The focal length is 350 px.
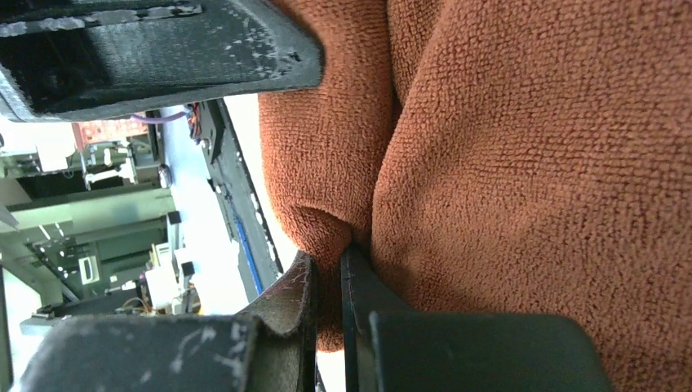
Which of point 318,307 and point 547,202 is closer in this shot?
point 547,202

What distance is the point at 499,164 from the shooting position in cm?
8.5

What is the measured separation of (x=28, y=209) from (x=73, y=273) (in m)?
0.895

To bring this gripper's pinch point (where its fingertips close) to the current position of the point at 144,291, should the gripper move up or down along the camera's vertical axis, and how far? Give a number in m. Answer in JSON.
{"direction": "down", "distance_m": 0.236}

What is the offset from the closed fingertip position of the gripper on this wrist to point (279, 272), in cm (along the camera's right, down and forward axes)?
(-5.1, 4.0, 14.1)

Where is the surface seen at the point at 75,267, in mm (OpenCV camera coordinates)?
(-3297, 840, 4242)

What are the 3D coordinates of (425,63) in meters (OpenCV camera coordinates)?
(0.021, -0.035, 0.092)

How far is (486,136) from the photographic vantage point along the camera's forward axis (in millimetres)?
87

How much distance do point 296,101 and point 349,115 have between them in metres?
0.018

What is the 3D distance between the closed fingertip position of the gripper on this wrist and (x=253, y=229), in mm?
199

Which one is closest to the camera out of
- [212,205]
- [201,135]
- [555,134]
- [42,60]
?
[555,134]

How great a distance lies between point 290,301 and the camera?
8.3 centimetres

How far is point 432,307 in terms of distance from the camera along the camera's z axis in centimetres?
10.7

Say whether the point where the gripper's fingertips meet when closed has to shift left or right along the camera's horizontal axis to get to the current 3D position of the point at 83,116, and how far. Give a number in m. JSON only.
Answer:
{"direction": "left", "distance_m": 0.073}

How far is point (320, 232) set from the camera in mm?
119

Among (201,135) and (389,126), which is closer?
(389,126)

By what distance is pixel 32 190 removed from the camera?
3.984m

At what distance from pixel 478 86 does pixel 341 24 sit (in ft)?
0.138

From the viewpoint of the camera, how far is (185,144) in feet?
1.778

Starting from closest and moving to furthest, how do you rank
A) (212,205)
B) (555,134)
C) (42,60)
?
(555,134) < (42,60) < (212,205)

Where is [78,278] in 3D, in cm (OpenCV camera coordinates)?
(-328.2, 97.6, 427.5)

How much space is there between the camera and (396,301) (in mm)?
84

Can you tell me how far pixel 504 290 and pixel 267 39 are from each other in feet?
0.298

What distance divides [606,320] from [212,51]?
113mm

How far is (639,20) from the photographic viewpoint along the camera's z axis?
0.061 meters

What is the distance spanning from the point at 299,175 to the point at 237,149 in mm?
225

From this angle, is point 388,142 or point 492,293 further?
point 388,142
